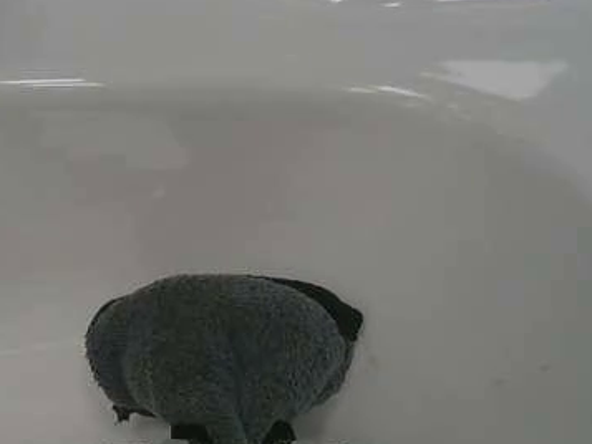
Q: The bunched towel at <224, 343> closer than point <357, 222>? Reply YES or NO.
A: YES
Q: How far does the camera sit from point <513, 161>?
A: 18.9 cm
Q: camera to point <402, 151> distance pls
A: 20.8 cm
Q: depth from camera for point <581, 325>
A: 17.9 cm
